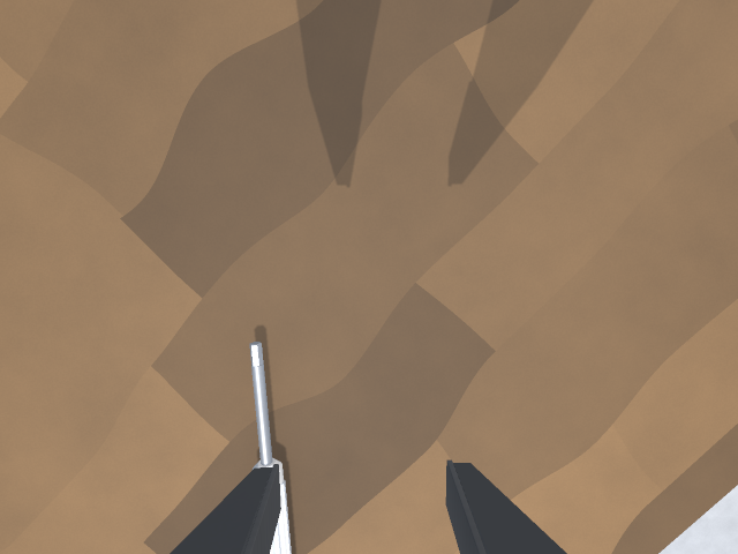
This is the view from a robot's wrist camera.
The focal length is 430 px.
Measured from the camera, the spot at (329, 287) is 197 millimeters away.
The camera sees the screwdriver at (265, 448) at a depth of 198 millimeters.
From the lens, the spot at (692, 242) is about 197 millimeters away.
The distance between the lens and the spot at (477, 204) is 193 millimeters.
